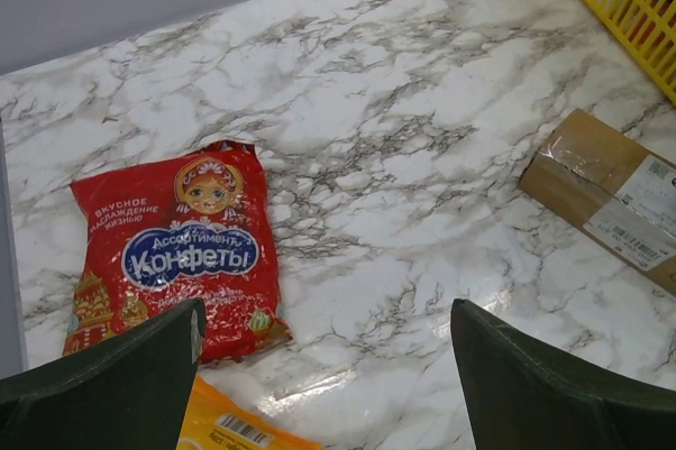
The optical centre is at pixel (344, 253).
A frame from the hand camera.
1. Please determine the vector pointing from the gripper's fingertips to the white shipping label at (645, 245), with components in cm along the camera axes (x right, y down, z forward).
(29.6, -2.7, 27.0)
